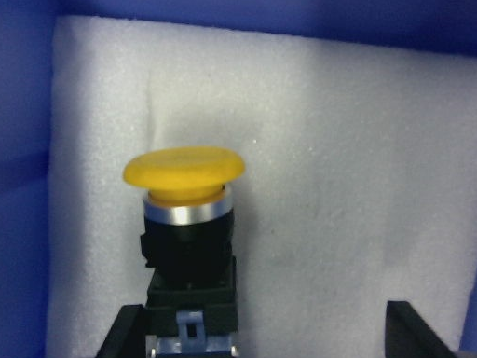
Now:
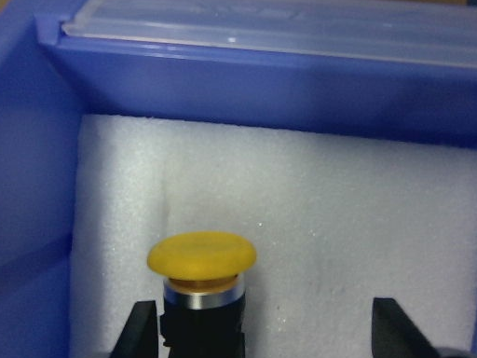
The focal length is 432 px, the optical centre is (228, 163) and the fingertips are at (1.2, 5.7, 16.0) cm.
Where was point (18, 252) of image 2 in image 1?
out of view
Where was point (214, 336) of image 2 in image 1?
[200, 254]
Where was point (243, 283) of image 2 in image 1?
[231, 198]
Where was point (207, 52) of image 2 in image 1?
out of view
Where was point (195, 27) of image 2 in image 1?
out of view
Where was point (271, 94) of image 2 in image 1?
out of view
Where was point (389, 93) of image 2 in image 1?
out of view
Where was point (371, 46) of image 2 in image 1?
out of view
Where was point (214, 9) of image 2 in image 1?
out of view
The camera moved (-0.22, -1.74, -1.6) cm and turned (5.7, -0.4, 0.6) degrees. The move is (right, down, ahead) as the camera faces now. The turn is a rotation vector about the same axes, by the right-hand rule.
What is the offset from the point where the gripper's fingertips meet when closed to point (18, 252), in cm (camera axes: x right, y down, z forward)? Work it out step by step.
Same point in image 1: out of view, so can't triangulate
Depth: about 14.5 cm
Right of the camera = (x - centre x) * depth / focal length = (18 - 228) * 14.5 / 432 = -7.0 cm
Down from the camera = (y - centre y) * depth / focal length = (252 - 163) * 14.5 / 432 = 3.0 cm
From the fingertips = (right, down, depth) - fingertips = (-7.0, 3.0, 14.5) - (1.2, 5.7, 16.0) = (-8.2, -2.7, -1.5) cm
Would the fingertips close on that exact spot? no
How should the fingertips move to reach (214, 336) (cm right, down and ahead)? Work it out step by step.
Same point in image 1: (200, 254)
Lens distortion: small
Without the rotation = (200, 254) rotated by (-5.7, 0.4, -0.6) degrees = (204, 300)
Parallax in y = 300 - 336 = -36 px
Pixels from centre = 300 - 163 = 137 px
Depth = (focal length * move down - pixels from centre * move ahead) / parallax = (432 * (-1.74) - 137 * (-1.6)) / (-36) = (-751.68 - (-219.2)) / (-36) = -532.48 / (-36) = 14.8 cm
Right of the camera = (x - centre x) * depth / focal length = (214 - 228) * 14.8 / 432 = -0.5 cm
Down from the camera = (y - centre y) * depth / focal length = (336 - 163) * 14.8 / 432 = 5.9 cm
From the fingertips = (right, down, depth) - fingertips = (-0.5, 5.9, 14.8) - (1.2, 5.7, 16.0) = (-1.7, 0.2, -1.2) cm
Would the fingertips close on that exact spot? yes
